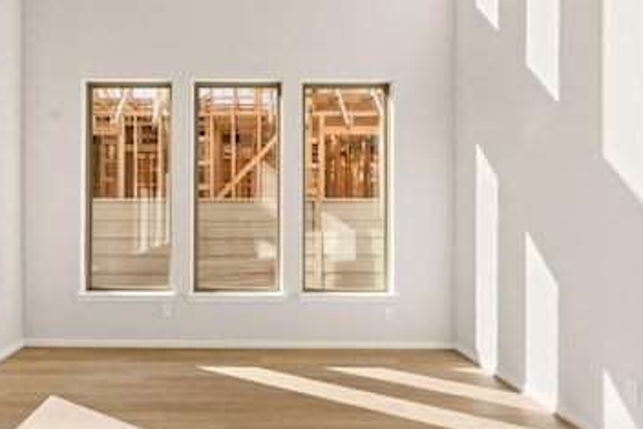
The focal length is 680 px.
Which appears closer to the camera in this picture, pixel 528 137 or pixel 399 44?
pixel 528 137

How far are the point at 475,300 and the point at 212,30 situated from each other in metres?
3.07

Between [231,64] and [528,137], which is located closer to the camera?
[528,137]

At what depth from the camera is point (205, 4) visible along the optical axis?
5.74m

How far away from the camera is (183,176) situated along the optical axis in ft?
18.9

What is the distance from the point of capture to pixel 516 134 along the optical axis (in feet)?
15.1

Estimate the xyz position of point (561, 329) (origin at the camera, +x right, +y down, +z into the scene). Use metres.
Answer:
(1.33, 0.65, 4.04)

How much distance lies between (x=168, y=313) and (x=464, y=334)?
8.00 feet

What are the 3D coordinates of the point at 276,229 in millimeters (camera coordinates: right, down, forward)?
(-403, 128, 5996)

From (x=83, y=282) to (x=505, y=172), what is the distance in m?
3.49

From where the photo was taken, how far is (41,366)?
483 cm

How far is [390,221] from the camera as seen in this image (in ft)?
19.6

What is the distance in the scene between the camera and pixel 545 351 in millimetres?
4251

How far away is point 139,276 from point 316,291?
5.09ft

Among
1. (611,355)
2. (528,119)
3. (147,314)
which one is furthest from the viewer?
(147,314)

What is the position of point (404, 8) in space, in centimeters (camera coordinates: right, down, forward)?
(68, -173, 587)

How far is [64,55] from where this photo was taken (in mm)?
5597

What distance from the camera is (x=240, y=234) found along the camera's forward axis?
19.6ft

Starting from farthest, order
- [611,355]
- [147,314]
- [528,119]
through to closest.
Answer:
[147,314] → [528,119] → [611,355]

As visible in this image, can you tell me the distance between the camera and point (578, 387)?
3854 millimetres

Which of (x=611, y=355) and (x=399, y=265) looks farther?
(x=399, y=265)

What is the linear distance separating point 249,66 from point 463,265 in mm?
2418

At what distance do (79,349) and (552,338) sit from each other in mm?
3600
